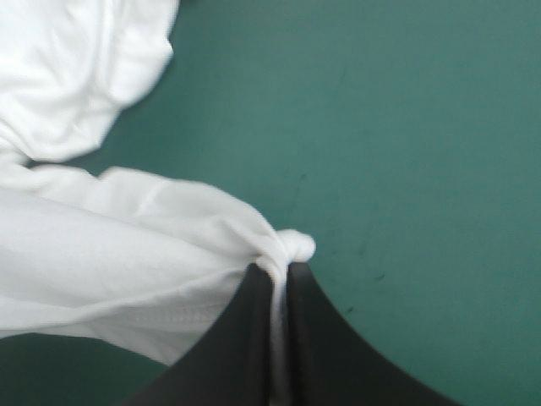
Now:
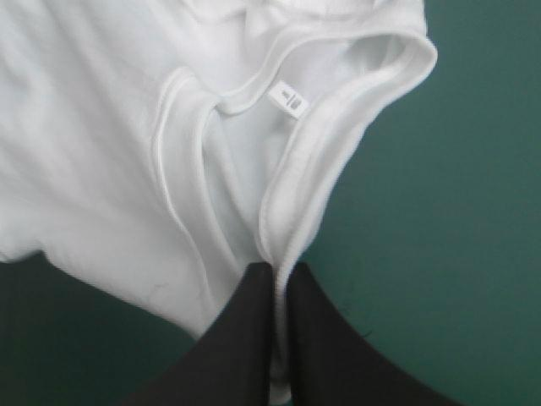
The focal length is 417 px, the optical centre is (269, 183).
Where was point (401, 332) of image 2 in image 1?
[412, 284]
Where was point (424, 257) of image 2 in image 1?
[437, 216]
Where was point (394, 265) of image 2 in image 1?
[409, 221]
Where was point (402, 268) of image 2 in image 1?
[416, 225]
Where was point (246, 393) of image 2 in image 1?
on the gripper
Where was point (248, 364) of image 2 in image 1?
on the gripper
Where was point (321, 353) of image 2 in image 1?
on the gripper
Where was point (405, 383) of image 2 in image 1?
on the gripper
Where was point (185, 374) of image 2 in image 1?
on the gripper
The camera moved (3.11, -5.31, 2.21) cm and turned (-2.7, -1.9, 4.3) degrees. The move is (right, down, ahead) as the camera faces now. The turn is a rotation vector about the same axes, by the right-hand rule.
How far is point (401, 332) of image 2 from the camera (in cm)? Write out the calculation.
Match in image 1: (412, 284)
Lens distortion: small
Without the rotation = (412, 284) rotated by (2.7, 1.9, -4.3) degrees = (433, 253)
Disparity in y = 253 - 332 = -79 px
Pixels from centre = 253 - 183 = 70 px
Depth = (focal length * move down - pixels from centre * move ahead) / disparity = (417 * (-5.31) - 70 * 2.21) / (-79) = (-2214.27 - 154.7) / (-79) = -2368.97 / (-79) = 30.0 cm
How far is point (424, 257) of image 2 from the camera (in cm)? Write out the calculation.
Match in image 1: (437, 216)
Lens distortion: small
Without the rotation = (437, 216) rotated by (2.7, 1.9, -4.3) degrees = (454, 183)
Disparity in y = 183 - 257 = -74 px
Pixels from centre = 183 - 183 = 0 px
Depth = (focal length * move down - pixels from centre * move ahead) / disparity = (417 * (-5.31) - 0 * 2.21) / (-74) = (-2214.27 - 0) / (-74) = -2214.27 / (-74) = 29.9 cm
